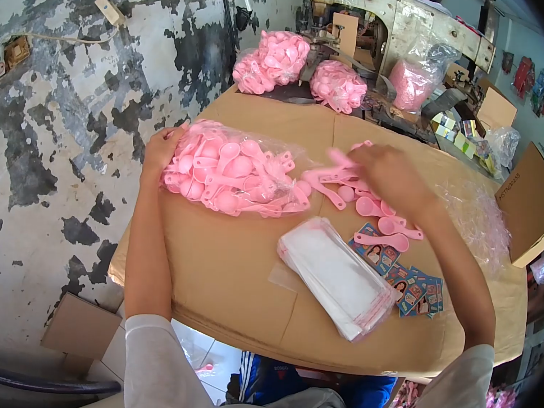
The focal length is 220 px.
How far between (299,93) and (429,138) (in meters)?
0.442

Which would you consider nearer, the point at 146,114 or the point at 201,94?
the point at 146,114

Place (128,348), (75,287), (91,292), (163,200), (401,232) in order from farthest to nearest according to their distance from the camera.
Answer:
(91,292), (75,287), (163,200), (401,232), (128,348)

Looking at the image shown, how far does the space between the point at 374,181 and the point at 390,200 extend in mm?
34

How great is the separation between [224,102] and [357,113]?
0.396 meters

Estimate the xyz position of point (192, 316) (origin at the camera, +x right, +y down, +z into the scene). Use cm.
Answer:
(-11.8, 17.6, 29.4)

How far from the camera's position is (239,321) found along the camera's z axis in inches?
11.33

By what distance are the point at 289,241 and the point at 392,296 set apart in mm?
188

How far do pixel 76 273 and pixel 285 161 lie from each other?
970mm

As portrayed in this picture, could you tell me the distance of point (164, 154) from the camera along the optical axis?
38.2cm

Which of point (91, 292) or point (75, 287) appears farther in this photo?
point (91, 292)

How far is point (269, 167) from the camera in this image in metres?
0.413

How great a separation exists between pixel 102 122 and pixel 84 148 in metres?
0.126

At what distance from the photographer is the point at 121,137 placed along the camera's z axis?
2.396 ft

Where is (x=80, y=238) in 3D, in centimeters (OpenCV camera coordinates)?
(-77.8, 15.1, 64.6)

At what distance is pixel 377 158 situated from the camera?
0.895 feet

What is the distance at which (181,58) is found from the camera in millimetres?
873

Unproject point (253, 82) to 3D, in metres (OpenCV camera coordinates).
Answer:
(-0.049, -0.365, 0.594)

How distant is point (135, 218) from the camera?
1.004ft

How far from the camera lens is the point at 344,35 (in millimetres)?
648

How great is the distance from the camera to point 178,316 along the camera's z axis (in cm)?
29.5

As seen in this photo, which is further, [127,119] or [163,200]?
[127,119]

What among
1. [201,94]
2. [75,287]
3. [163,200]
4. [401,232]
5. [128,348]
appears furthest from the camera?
[201,94]
